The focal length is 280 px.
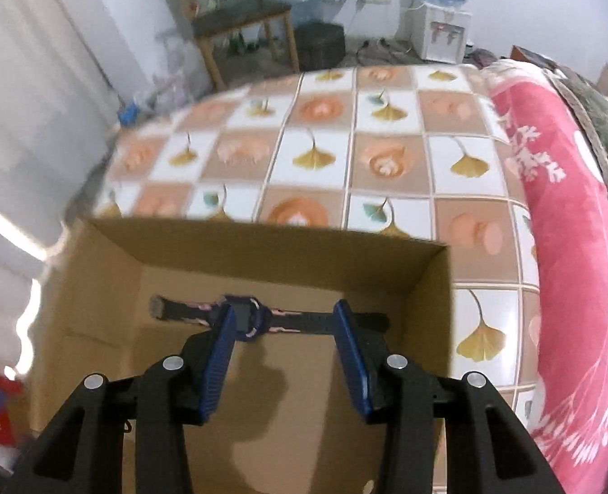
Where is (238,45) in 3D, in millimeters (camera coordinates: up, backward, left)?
(1182, -1283, 363)

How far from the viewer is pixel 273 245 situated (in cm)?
19.7

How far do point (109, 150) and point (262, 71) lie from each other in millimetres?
915

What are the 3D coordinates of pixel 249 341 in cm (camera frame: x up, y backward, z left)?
(-8.6, -23.9, 4.9)

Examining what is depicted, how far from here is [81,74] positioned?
863 mm

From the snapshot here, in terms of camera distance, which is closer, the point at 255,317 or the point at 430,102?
the point at 255,317

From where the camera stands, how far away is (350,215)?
288mm

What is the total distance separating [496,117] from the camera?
0.304 metres

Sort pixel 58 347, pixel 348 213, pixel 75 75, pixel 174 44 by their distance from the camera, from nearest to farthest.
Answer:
pixel 58 347, pixel 348 213, pixel 75 75, pixel 174 44

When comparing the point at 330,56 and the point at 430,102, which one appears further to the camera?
the point at 330,56

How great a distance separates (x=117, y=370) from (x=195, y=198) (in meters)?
0.231

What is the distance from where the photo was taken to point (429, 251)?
0.551 feet

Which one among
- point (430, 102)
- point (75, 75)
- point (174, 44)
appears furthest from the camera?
point (174, 44)

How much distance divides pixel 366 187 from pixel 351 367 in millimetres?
245

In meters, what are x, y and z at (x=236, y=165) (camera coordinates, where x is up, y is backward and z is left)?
(0.105, -0.338, 0.085)

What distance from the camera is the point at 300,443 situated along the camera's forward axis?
199mm

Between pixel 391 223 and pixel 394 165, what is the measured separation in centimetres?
7.9

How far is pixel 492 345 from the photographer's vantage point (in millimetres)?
200

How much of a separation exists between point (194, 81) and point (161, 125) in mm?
991

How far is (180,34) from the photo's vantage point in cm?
120.9

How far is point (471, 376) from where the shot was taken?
0.227 feet

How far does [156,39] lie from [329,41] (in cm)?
96.7

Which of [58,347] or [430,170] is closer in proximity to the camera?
[58,347]
